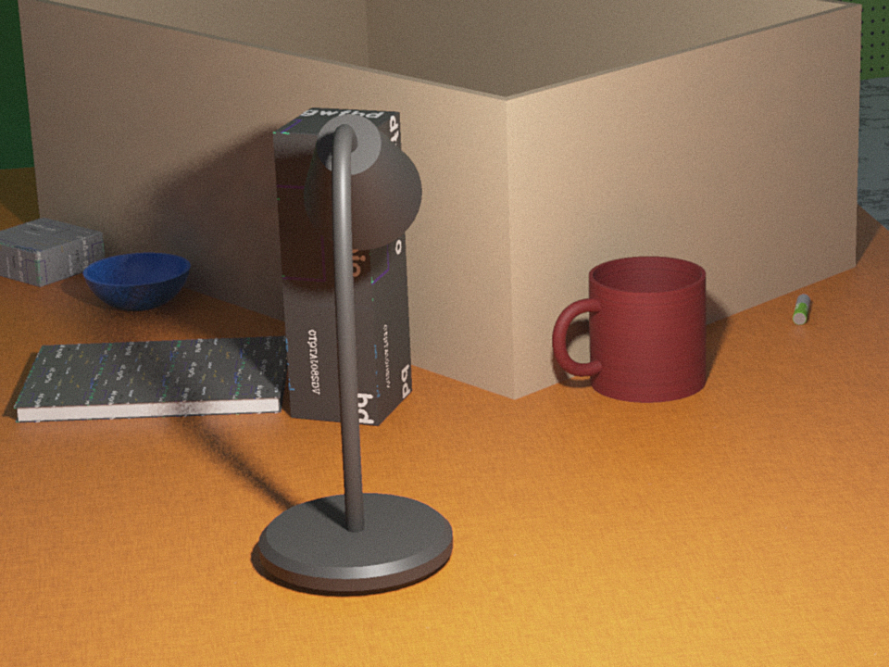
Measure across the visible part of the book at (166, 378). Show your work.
Real size ≈ 19.2 cm
Opposite edges: (24, 384), (286, 374)
Size in pixels = √((286 − 24)² + (384 − 374)²) = 262 px
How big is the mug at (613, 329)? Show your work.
Real size ≈ 11.1 cm
Opposite edges: (553, 329), (706, 329)
Size in pixels = 706 − 553 = 153 px
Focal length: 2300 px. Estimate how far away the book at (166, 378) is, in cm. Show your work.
Depth = focal length × real size / size in pixels = 2300 × 19.2 / 262 = 168.5 cm
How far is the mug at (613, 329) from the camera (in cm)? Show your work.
Depth = focal length × real size / size in pixels = 2300 × 11.1 / 153 = 166.9 cm
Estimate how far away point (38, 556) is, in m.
1.434
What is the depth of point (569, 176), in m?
1.643
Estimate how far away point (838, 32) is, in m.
1.823
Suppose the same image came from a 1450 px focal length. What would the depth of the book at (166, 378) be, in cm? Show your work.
Depth = focal length × real size / size in pixels = 1450 × 19.2 / 262 = 106.3 cm
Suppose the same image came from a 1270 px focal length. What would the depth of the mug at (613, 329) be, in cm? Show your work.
Depth = focal length × real size / size in pixels = 1270 × 11.1 / 153 = 92.1 cm
